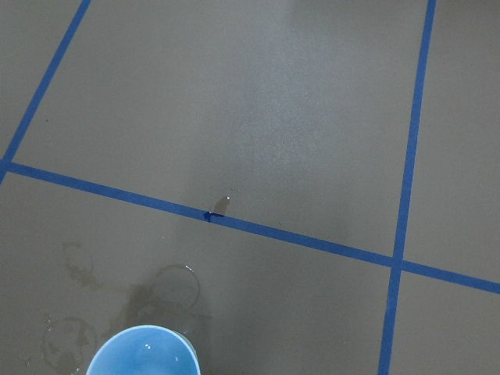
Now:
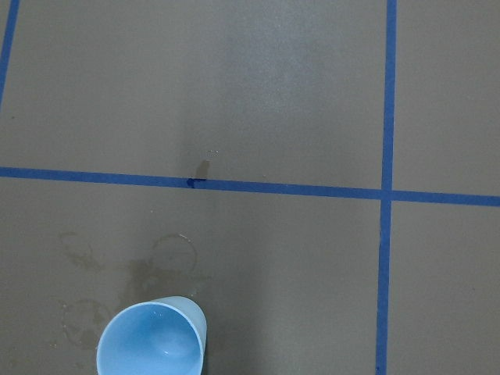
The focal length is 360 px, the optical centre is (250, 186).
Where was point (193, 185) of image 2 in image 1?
[209, 219]
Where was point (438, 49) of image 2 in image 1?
[457, 137]
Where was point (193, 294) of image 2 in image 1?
[189, 332]
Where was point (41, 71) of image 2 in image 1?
[85, 85]
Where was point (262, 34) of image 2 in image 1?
[299, 93]
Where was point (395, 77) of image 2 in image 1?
[416, 154]
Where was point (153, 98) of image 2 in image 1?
[187, 130]
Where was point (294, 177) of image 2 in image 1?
[310, 230]
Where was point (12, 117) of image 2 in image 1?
[46, 121]
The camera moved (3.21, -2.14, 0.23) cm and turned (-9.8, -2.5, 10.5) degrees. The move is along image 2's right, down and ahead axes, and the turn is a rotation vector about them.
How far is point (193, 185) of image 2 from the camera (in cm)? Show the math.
Match in image 1: (209, 219)
Lens distortion: small
Without the rotation = (209, 219) rotated by (9.8, 2.5, -10.5) degrees = (226, 163)
Disparity in x = 226 - 193 = 33 px
Pixels from centre = 226 - 250 = -24 px
Depth = (focal length * move right - pixels from centre * move ahead) / disparity = (360 * 3.21 - (-24) * 0.23) / 33 = (1155.6 - (-5.52)) / 33 = 1161.12 / 33 = 35.2 cm
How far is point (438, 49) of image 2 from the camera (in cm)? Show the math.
Match in image 1: (457, 137)
Lens distortion: small
Without the rotation = (457, 137) rotated by (9.8, 2.5, -10.5) degrees = (470, 28)
Disparity in x = 470 - 438 = 32 px
Pixels from centre = 470 - 250 = 220 px
Depth = (focal length * move right - pixels from centre * move ahead) / disparity = (360 * 3.21 - 220 * 0.23) / 32 = (1155.6 - 50.6) / 32 = 1105 / 32 = 34.5 cm
